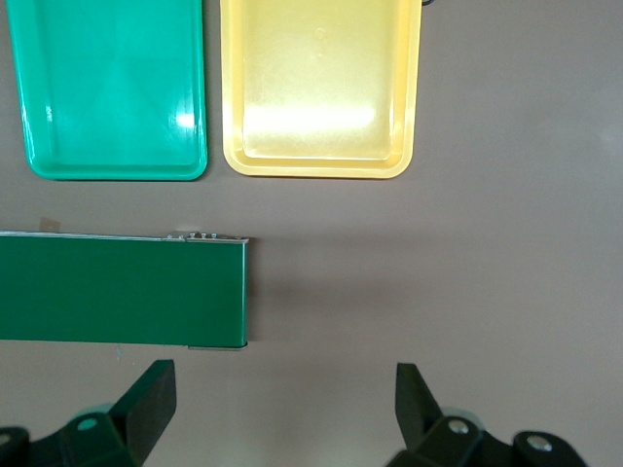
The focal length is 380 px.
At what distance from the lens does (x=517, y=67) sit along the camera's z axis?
53.3 cm

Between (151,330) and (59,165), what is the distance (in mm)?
274

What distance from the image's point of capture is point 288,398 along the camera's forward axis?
24.39 inches

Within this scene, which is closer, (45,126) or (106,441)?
(106,441)

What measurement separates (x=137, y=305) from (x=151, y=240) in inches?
3.75

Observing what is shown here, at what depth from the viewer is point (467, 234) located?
1.885 ft

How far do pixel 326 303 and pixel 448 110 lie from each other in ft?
1.113

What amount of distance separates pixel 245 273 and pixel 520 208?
0.421 meters

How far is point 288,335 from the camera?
0.599 m

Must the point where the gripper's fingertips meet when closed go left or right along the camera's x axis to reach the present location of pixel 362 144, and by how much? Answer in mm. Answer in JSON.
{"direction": "right", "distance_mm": 82}

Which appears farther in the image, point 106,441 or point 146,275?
point 146,275

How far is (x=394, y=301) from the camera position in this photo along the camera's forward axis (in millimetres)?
592

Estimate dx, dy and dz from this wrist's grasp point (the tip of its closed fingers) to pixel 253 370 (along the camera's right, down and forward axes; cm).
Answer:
(-8.7, 16.0, 44.6)

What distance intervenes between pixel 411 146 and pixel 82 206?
0.493 metres

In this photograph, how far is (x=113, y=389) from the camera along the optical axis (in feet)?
2.010

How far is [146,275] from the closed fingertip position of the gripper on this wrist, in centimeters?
41.0

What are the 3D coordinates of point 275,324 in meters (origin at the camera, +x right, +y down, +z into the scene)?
(-0.060, 0.142, 0.596)

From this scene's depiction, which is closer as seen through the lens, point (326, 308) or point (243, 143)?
point (243, 143)

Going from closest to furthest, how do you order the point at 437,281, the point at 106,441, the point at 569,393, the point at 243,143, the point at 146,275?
the point at 106,441
the point at 146,275
the point at 243,143
the point at 437,281
the point at 569,393

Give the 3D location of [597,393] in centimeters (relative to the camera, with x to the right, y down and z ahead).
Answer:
(47.5, 26.6, 62.6)

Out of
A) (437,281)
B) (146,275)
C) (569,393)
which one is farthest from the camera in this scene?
(569,393)

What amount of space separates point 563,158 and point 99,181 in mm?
689

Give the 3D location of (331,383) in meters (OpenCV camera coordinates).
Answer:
(0.028, 0.244, 0.616)

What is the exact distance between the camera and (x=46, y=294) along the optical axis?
0.512m

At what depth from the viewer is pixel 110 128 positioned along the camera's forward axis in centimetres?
54.1

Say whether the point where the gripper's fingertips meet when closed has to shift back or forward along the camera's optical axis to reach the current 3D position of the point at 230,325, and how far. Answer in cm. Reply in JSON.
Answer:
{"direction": "forward", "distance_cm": 36.4}

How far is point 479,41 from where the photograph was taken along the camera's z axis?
52.6cm
